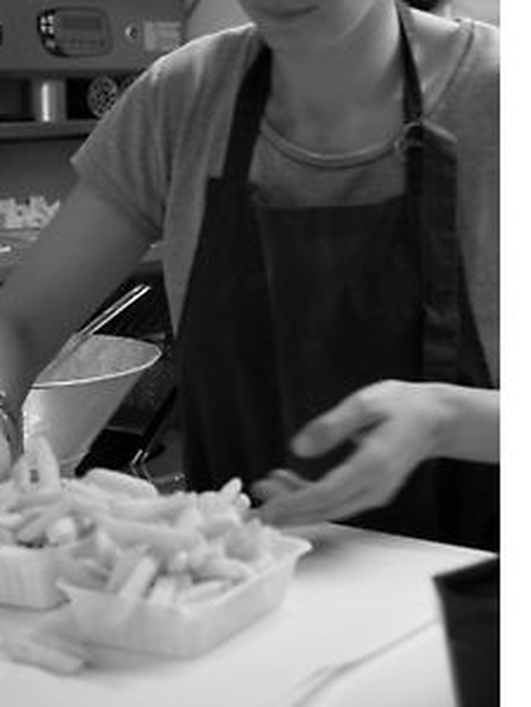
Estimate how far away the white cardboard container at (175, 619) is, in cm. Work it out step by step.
Edge pixels: (69, 605), (310, 550)
Actual span ≈ 17.2 cm
Span in the image = √((310 - 69)² + (605 - 550)²) = 247 px
Focal length ≈ 1500 px
Distance = focal length × actual span / span in the image = 1500 × 17.2 / 247 = 104.5 cm
